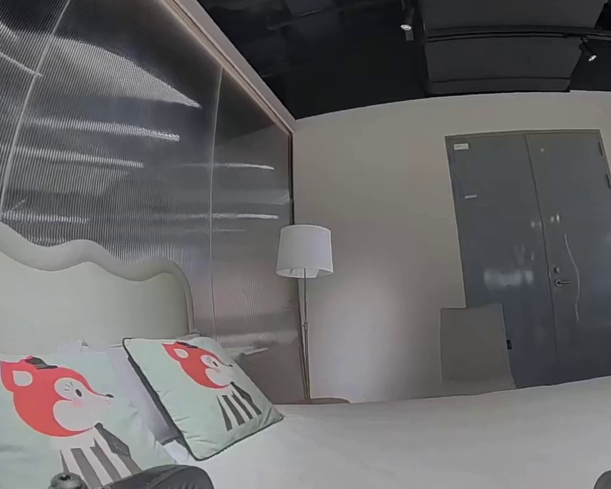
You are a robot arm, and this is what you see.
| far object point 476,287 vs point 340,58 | Point 340,58 |
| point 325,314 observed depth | 9.6 ft |
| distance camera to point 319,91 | 11.4 ft |
